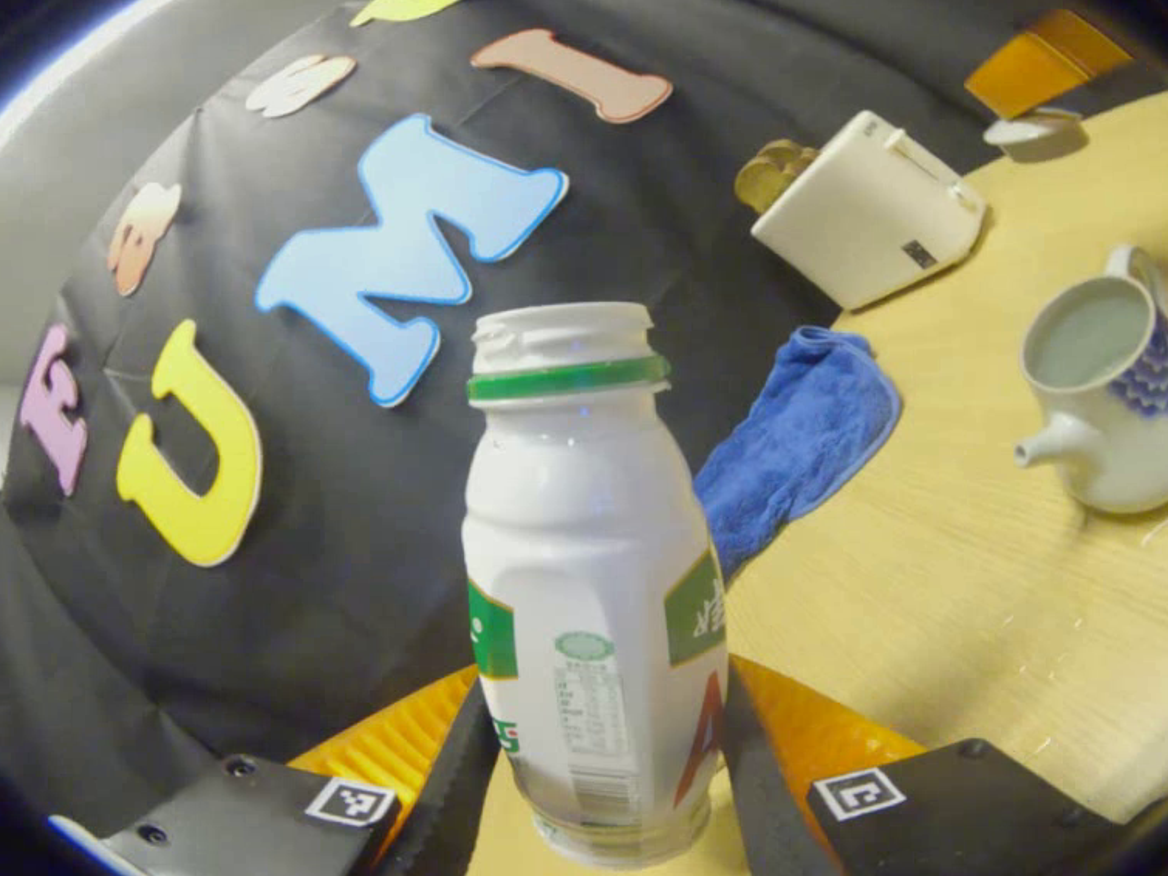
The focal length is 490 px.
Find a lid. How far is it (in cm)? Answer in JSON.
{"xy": [562, 347], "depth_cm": 8.4}
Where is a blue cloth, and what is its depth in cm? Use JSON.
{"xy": [809, 437], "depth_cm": 37.9}
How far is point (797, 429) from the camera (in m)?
0.400
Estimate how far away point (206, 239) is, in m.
0.566
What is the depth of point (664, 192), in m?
0.533
